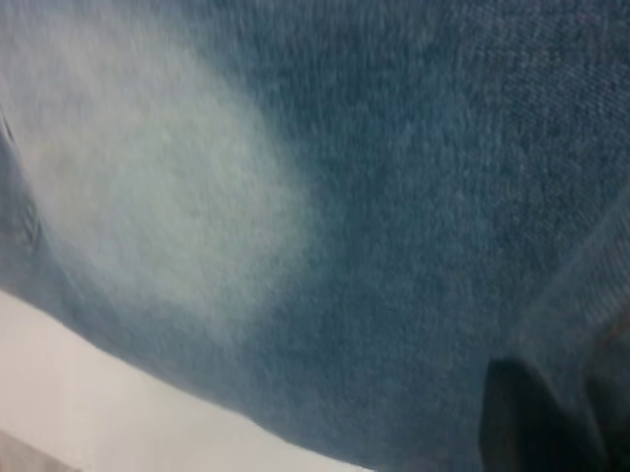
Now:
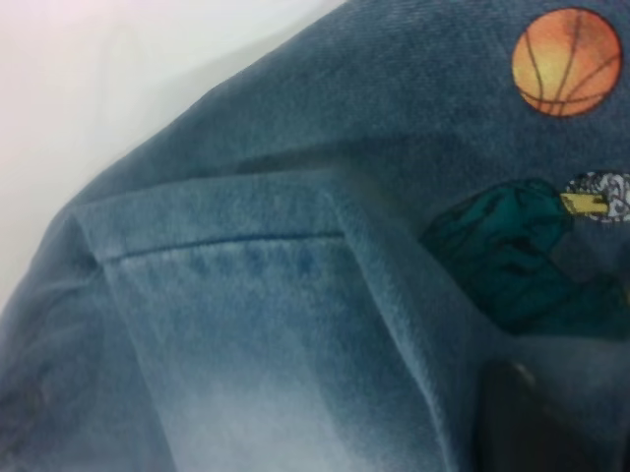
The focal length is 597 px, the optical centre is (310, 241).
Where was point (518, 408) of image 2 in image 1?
on the gripper
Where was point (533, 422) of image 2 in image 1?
on the gripper
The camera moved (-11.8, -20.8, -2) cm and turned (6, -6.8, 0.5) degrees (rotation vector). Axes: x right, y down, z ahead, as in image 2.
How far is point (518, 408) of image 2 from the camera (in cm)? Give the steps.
Same point in image 1: it moves with the camera, so can't triangulate
Depth ≈ 10.3 cm
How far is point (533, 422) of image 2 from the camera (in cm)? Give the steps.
Same point in image 1: it moves with the camera, so can't triangulate
Depth ≈ 9.9 cm
